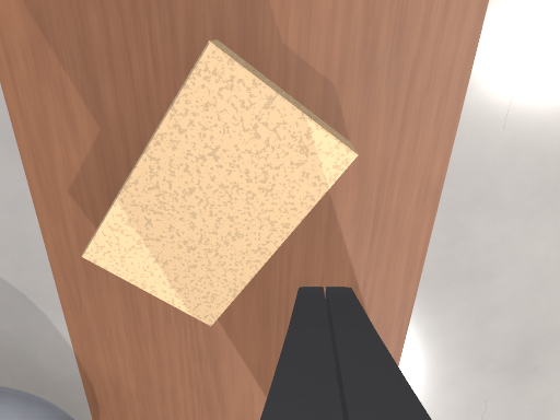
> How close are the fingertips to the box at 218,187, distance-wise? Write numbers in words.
nine centimetres
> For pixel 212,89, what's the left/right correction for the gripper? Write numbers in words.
left: four centimetres
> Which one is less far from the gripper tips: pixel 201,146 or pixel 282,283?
pixel 201,146
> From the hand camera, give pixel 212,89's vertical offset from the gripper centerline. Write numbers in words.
up: four centimetres
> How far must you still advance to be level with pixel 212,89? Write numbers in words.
eight centimetres
